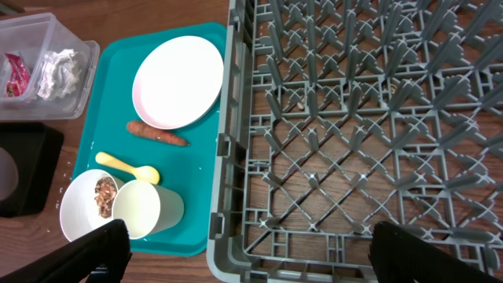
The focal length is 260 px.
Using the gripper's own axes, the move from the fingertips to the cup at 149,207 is 135 mm to the left, 153 mm down and 200 mm forward.
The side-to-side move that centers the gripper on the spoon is 178 mm to the left.
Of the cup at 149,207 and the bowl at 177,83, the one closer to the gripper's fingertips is the cup.
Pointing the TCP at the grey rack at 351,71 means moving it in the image up.
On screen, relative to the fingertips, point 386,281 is lower.
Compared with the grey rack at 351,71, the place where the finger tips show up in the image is lower.
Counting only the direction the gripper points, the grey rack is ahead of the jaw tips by 288 mm.
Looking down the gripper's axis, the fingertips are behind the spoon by 298 mm.
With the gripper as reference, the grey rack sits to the right.
